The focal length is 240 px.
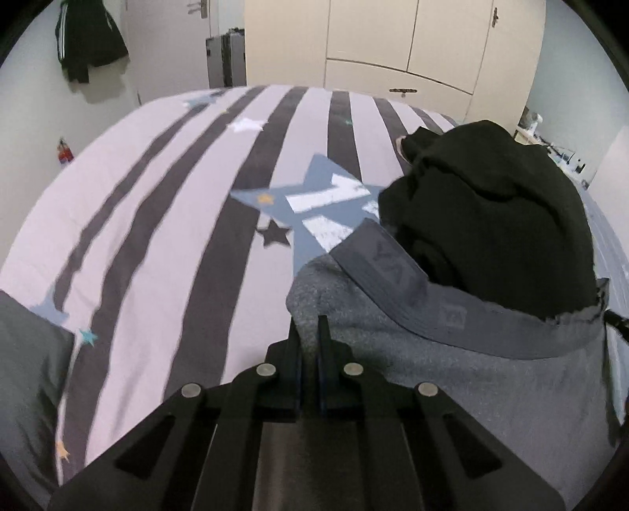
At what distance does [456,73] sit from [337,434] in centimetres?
140.9

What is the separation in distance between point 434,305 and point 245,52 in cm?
128.3

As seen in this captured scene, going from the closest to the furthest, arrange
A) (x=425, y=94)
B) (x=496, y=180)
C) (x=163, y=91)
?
1. (x=496, y=180)
2. (x=425, y=94)
3. (x=163, y=91)

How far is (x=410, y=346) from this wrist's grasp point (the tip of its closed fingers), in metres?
0.06

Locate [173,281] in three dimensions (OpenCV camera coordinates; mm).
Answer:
(-109, 20, 174)

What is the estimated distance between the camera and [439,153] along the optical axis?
167 millimetres

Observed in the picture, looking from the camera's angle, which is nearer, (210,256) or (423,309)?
(423,309)

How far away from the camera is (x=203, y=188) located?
0.24 metres

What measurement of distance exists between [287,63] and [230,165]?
1.01 m

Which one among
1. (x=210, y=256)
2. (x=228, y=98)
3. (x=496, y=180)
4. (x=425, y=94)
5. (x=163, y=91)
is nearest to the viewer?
(x=496, y=180)

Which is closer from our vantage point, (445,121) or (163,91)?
(445,121)

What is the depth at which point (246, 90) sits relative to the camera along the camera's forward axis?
493 mm

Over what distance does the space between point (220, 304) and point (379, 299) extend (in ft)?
0.36

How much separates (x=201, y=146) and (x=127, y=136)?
253 millimetres

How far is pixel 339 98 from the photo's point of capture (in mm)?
457

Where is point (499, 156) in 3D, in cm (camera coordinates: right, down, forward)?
(16.5, -8.7, 14.8)

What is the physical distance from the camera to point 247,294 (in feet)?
0.57

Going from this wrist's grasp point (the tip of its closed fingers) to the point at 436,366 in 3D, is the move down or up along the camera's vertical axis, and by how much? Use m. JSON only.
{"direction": "down", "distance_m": 0.029}

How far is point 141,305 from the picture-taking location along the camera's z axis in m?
0.16

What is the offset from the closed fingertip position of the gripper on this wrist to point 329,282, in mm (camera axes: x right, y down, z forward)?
(13, -19, 12)

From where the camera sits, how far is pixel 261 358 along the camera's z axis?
14.5 cm

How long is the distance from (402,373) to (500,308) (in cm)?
8.4

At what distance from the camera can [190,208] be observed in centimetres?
22.5

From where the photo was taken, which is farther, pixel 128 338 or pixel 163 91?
pixel 163 91

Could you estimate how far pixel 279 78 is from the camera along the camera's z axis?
944 mm

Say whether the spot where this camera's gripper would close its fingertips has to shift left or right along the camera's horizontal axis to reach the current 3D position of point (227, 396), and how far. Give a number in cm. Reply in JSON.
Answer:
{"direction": "left", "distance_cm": 2.3}

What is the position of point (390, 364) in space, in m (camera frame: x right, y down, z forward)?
(0.045, 0.060, 0.118)
